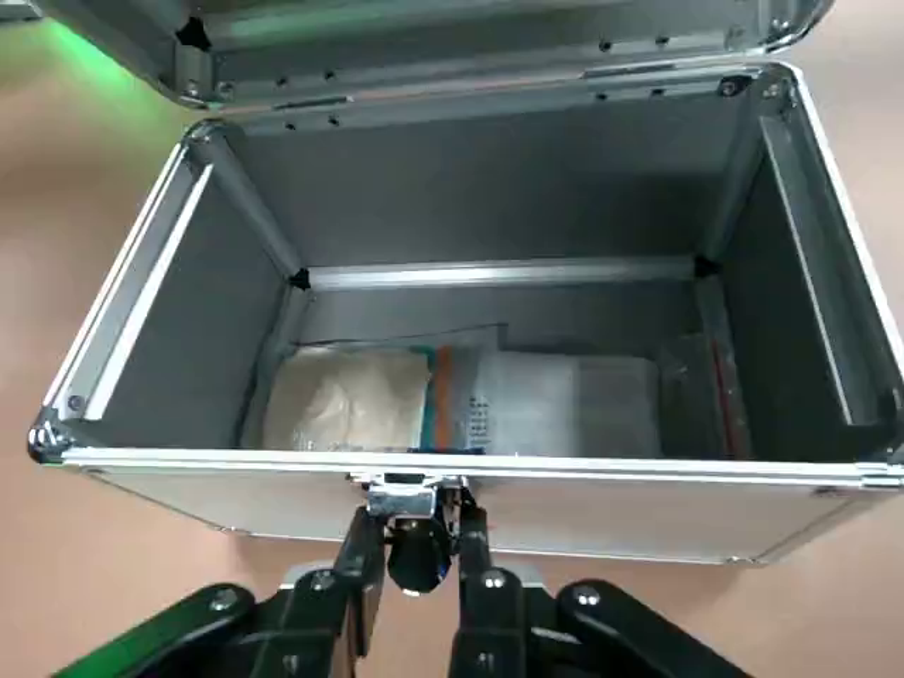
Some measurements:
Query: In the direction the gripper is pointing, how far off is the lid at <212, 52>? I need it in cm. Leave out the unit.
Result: 10.1
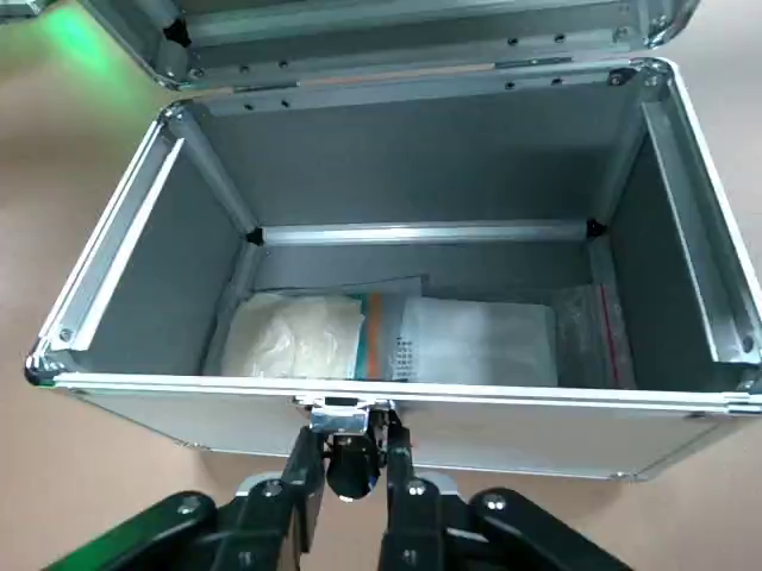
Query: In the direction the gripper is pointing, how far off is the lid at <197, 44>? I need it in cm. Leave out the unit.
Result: 10.4
